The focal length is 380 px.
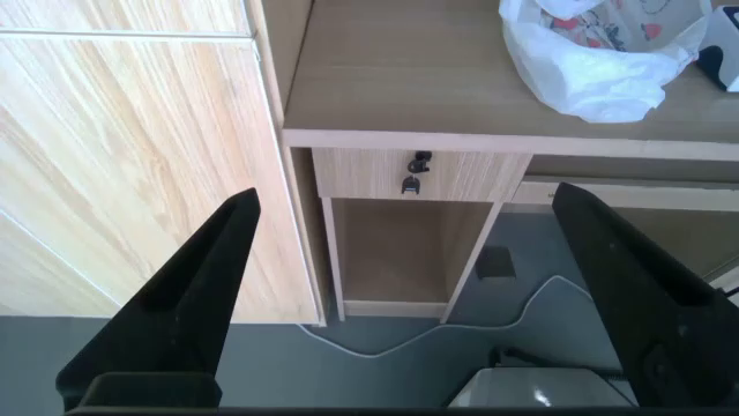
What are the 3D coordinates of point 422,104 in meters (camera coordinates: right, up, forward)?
(0.067, 0.140, 0.480)

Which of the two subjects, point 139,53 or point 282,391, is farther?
point 282,391

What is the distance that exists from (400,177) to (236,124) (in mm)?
218

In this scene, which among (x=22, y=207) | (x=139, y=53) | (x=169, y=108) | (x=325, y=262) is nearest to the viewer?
(x=139, y=53)

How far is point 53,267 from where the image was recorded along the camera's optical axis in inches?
26.42

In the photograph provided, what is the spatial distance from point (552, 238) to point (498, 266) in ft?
0.771

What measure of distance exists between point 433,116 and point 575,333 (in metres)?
0.827

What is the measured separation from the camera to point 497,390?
804 millimetres

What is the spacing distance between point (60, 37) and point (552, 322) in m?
1.111

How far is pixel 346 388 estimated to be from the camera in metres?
0.891

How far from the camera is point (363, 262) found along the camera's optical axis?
962 mm

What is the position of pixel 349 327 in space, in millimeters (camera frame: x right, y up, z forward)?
(-51, -286, 980)

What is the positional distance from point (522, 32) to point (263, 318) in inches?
28.75

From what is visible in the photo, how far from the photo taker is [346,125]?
1.482 ft

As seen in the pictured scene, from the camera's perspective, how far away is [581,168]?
566mm

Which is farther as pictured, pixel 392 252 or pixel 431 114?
pixel 392 252

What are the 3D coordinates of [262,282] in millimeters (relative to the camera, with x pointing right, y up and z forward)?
(-201, -126, 724)

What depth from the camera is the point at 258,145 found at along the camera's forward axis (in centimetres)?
45.4

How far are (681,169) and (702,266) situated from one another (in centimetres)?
40.5

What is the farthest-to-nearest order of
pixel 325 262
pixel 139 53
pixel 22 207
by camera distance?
pixel 325 262 > pixel 22 207 > pixel 139 53

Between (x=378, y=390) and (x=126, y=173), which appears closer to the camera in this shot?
(x=126, y=173)

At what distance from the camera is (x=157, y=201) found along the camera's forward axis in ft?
1.738

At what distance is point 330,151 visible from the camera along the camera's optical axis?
483mm
